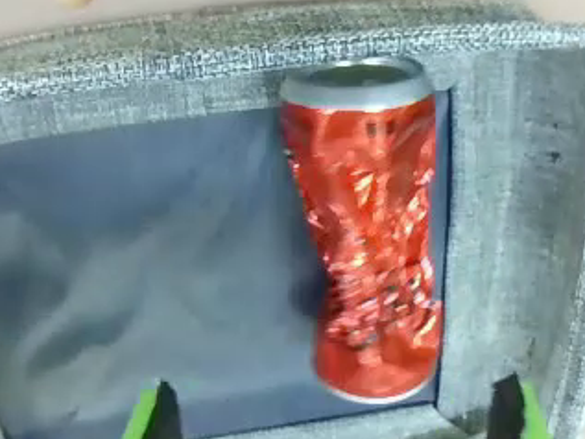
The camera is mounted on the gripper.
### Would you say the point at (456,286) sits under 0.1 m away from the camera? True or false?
false

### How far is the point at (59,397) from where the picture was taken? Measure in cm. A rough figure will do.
28 cm

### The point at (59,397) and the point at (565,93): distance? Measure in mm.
244 mm

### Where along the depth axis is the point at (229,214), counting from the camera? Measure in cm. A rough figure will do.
27 cm

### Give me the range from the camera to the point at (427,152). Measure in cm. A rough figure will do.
22 cm

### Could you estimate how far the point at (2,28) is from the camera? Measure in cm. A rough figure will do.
23 cm

